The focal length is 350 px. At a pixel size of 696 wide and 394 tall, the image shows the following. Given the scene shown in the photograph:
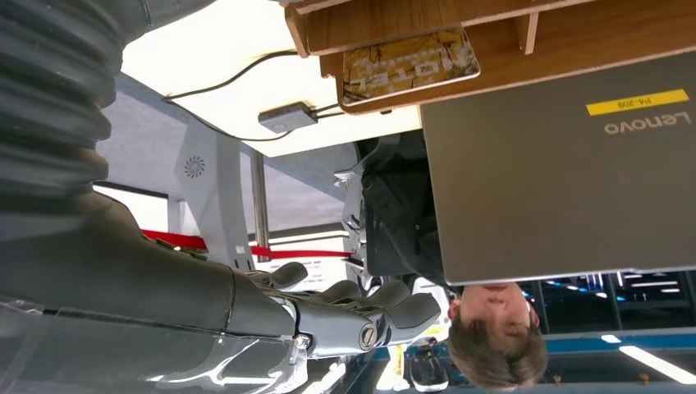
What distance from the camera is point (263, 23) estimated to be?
0.329 m

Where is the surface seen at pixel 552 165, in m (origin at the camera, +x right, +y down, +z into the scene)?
(0.176, -0.031, 0.300)

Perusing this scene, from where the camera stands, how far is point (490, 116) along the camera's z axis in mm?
337

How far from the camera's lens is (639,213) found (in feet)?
0.874

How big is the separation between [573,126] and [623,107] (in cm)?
4.5

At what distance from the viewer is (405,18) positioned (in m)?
0.161

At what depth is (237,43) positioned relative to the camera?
1.154 ft

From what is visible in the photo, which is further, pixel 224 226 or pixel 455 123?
pixel 224 226

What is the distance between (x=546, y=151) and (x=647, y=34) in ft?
0.505

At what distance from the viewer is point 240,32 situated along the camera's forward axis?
0.337 meters

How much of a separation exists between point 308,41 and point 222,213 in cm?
130.4

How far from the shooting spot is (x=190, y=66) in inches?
14.83

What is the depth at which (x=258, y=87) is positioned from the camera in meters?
0.433

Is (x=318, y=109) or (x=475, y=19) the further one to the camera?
(x=318, y=109)

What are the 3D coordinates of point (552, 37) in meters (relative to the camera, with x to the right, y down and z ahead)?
(0.102, -0.081, 0.173)

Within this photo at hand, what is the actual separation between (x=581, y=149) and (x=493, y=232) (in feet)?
0.352

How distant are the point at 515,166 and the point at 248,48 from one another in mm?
284

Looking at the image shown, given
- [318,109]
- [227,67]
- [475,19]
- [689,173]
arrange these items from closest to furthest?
[475,19] → [689,173] → [227,67] → [318,109]

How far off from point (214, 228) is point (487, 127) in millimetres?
1241

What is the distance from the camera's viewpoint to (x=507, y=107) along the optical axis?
33.6 centimetres

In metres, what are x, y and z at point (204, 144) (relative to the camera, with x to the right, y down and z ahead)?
(-0.587, -0.235, 1.457)

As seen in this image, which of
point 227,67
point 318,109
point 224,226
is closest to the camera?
point 227,67

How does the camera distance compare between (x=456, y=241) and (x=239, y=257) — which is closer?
(x=456, y=241)
